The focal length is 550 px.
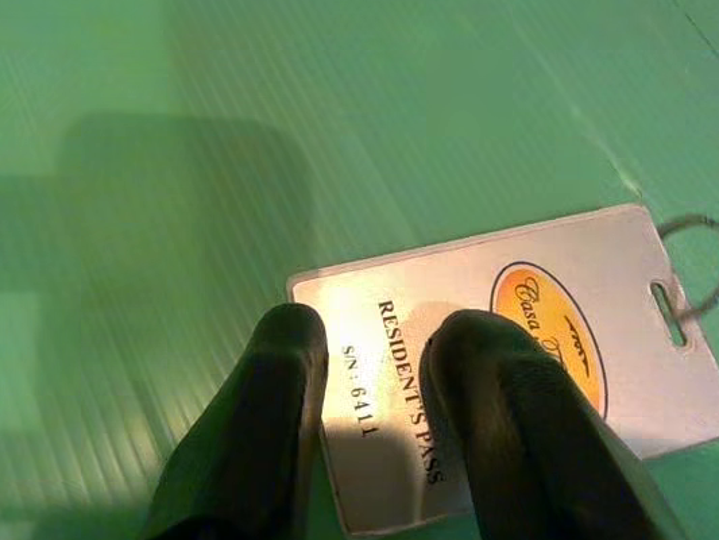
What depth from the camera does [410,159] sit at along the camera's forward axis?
0.443ft

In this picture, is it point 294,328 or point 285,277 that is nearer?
point 294,328

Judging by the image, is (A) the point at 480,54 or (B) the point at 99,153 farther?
(A) the point at 480,54

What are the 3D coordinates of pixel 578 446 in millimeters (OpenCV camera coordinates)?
(25, 20, 63)

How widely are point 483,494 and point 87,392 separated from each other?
0.249ft

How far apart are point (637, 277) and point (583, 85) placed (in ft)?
0.184

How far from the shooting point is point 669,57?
159 mm

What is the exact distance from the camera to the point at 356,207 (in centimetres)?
12.8

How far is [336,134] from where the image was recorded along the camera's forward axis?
0.134 m

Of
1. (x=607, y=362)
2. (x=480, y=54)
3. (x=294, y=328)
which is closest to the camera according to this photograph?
(x=294, y=328)

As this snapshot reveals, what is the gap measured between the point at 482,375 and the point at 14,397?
0.087 m

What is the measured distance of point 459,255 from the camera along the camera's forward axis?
0.121 metres

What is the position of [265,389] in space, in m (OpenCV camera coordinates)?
(-0.012, 0.016, 0.071)

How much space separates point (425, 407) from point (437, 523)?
22mm

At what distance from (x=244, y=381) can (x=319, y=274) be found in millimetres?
44

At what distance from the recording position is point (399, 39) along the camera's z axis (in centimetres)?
14.6

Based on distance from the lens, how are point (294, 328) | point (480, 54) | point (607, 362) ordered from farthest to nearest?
point (480, 54) → point (607, 362) → point (294, 328)

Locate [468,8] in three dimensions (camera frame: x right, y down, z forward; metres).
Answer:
(0.030, -0.071, 0.153)

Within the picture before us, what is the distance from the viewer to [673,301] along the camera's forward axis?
0.413 ft

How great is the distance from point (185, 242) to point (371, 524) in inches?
2.70

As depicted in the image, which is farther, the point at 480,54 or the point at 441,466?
the point at 480,54

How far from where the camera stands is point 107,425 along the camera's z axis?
0.103 meters

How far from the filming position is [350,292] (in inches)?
4.46
